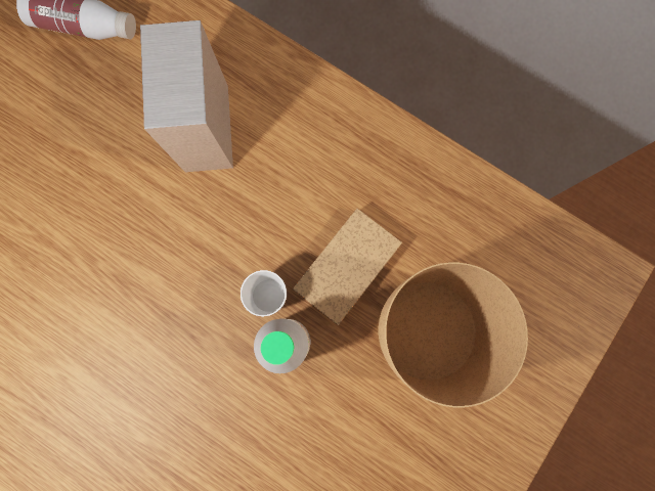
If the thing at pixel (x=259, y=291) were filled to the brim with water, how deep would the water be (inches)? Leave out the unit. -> 2.0
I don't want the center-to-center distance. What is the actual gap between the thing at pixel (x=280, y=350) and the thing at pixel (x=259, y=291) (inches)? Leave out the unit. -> 0.3
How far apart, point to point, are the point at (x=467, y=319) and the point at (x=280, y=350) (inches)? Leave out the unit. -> 9.6
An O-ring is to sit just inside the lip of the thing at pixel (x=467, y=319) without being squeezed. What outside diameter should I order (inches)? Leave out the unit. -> 5.0
